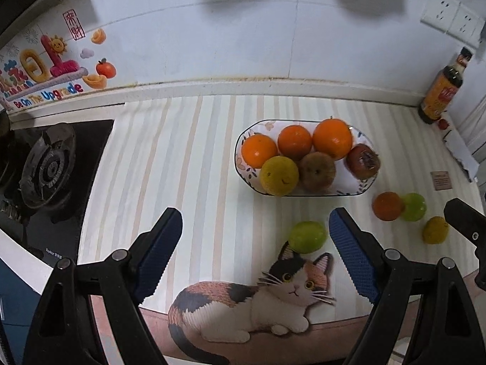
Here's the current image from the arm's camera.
What's the actual width across the reddish apple (cm)? Format: JSON
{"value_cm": 6.0}
What's the depth to the oval patterned plate (cm)? Format: JSON
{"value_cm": 38.2}
